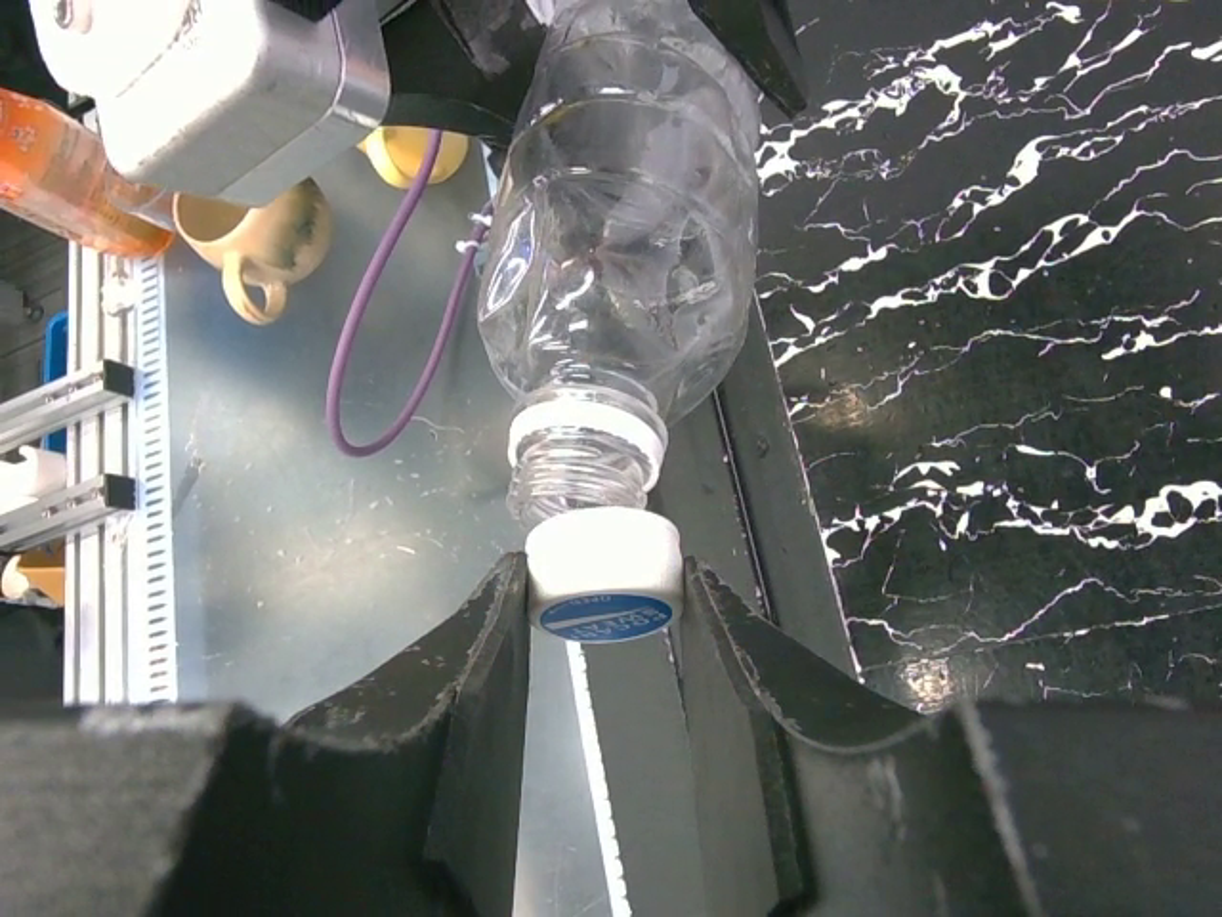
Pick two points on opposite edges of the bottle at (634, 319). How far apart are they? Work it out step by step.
Real span ~ 5.9 cm
Endpoints: (482, 292), (741, 339)
Span in the image = sqrt((741 - 482)**2 + (339 - 292)**2) = 263 px
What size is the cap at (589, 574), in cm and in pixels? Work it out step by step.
Real span ~ 2.6 cm
Endpoints: (531, 578), (680, 570)
Span in the image = sqrt((680 - 531)**2 + (578 - 570)**2) = 149 px
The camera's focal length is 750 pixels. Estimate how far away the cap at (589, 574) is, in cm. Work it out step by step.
Distance = focal length * real span / span in the image = 750 * 2.6 / 149 = 13.1 cm
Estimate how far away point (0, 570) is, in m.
0.714
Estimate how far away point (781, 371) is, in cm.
47.3
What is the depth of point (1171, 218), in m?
0.415
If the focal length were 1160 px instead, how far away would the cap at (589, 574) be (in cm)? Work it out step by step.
Distance = focal length * real span / span in the image = 1160 * 2.6 / 149 = 20.2 cm
